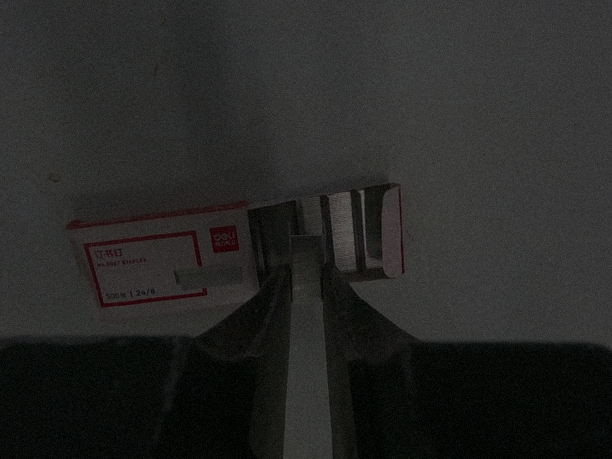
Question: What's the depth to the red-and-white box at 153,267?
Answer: 14.2 cm

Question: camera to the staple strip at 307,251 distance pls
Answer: 14.1 cm

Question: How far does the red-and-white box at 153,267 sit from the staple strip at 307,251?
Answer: 5.9 cm

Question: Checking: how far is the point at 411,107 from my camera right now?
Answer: 14.7 cm

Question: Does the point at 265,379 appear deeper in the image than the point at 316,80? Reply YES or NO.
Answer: NO

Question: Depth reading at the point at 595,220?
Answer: 16.9 cm

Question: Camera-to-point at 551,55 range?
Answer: 14.6 cm

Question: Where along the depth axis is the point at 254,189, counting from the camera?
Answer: 14.9 cm

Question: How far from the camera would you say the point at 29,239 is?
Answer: 14.5 cm

